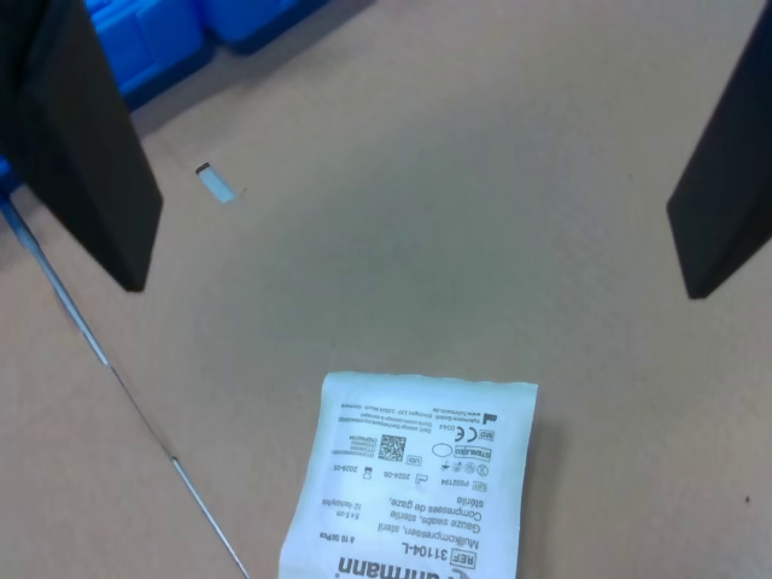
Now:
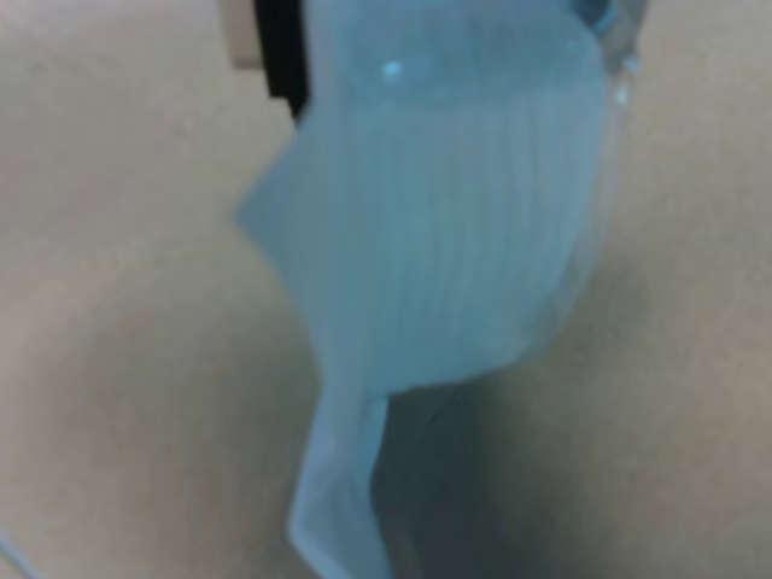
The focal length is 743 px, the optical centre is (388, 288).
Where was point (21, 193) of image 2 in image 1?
[236, 372]
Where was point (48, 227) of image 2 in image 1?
[247, 395]
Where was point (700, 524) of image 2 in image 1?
out of view
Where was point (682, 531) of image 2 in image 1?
out of view
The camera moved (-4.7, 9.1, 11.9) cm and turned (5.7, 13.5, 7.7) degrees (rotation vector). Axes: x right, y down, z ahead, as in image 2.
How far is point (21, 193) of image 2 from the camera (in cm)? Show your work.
In image 1: (236, 372)
Lens distortion: small
Corrected for the turn = (236, 372) rotated by (-5.7, -13.5, -7.7) degrees = (56, 492)
Parallax in y = 492 - 193 = 299 px
Pixels from centre = 492 - 288 = 204 px
Depth = (focal length × move down - pixels from centre × move ahead) / parallax = (743 × 9.1 - 204 × 11.9) / 299 = (6761.3 - 2427.6) / 299 = 4333.7 / 299 = 14.5 cm
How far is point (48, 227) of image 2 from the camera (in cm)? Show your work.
In image 1: (247, 395)
Lens distortion: small
Corrected for the turn = (247, 395) rotated by (-5.7, -13.5, -7.7) degrees = (71, 516)
Parallax in y = 516 - 227 = 289 px
Pixels from centre = 516 - 288 = 228 px
Depth = (focal length × move down - pixels from centre × move ahead) / parallax = (743 × 9.1 - 228 × 11.9) / 289 = (6761.3 - 2713.2) / 289 = 4048.1 / 289 = 14.0 cm
